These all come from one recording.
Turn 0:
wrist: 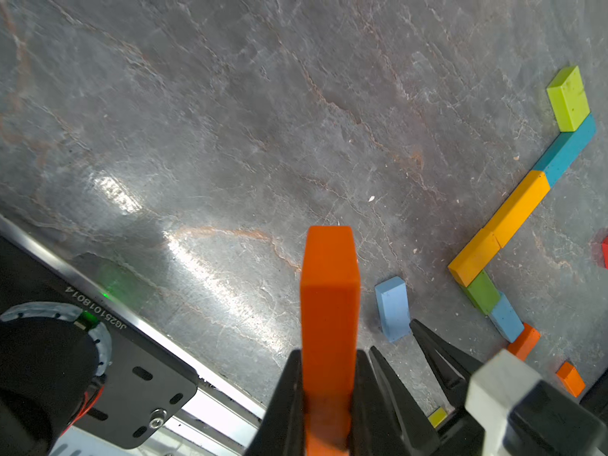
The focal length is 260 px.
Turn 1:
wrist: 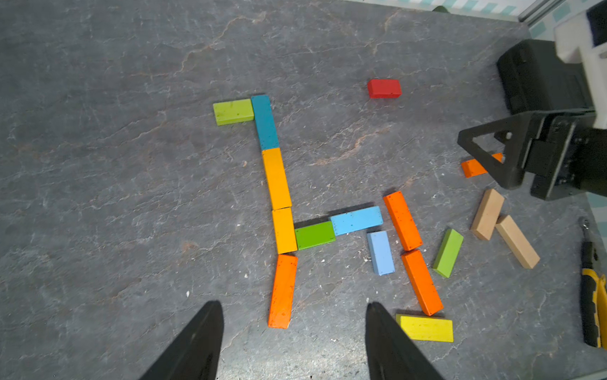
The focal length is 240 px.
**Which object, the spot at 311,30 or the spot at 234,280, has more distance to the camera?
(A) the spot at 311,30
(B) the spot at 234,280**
A

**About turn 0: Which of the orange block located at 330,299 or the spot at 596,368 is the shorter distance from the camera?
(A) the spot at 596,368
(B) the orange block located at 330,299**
B

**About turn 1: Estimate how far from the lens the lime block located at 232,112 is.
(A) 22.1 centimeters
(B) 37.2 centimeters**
B

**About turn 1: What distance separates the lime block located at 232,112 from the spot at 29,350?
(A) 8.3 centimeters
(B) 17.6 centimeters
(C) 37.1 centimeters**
C

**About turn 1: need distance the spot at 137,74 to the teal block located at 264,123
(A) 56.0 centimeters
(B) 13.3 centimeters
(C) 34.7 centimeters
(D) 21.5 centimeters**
D

